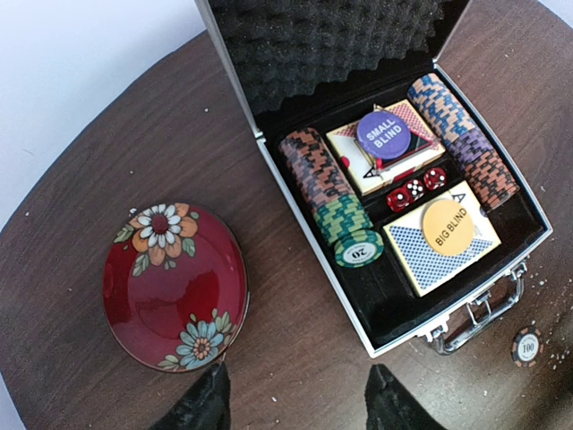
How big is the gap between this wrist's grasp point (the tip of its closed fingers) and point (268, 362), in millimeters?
165

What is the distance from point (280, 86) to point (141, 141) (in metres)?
0.194

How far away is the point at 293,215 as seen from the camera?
0.892ft

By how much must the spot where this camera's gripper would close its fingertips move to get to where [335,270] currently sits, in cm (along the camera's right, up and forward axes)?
(3.0, 1.6, 13.5)

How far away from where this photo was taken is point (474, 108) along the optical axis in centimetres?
24.5

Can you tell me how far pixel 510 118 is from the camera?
0.892ft

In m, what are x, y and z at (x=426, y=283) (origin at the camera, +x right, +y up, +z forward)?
(0.105, -0.048, 0.219)

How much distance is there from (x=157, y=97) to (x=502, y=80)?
43.6cm

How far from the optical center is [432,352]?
0.227 m

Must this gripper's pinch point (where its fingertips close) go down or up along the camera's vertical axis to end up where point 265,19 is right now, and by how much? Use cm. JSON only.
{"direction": "up", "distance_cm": 17.0}

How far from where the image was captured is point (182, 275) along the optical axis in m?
0.262

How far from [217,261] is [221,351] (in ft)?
0.260

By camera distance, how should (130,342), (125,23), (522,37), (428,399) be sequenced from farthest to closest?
1. (522,37)
2. (125,23)
3. (130,342)
4. (428,399)

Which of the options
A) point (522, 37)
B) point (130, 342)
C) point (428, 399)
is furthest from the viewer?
point (522, 37)

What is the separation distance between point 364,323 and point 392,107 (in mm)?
196

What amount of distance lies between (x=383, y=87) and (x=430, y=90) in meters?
0.044

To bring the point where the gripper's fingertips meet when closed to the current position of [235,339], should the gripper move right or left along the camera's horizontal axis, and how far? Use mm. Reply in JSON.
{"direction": "left", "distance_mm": 50}

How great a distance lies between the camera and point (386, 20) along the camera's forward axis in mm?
187

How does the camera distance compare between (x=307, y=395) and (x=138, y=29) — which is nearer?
(x=307, y=395)

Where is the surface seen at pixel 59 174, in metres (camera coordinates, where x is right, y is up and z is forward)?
(-0.322, 0.067, 0.325)

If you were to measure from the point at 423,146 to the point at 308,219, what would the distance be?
0.122 m

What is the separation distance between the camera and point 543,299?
0.726 feet

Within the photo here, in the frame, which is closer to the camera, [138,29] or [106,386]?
[106,386]

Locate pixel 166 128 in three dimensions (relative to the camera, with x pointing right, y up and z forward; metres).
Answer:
(-0.148, 0.109, 0.315)

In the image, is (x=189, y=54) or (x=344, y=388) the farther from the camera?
(x=189, y=54)

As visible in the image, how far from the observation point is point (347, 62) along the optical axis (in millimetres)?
225

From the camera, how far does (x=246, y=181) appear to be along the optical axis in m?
0.286
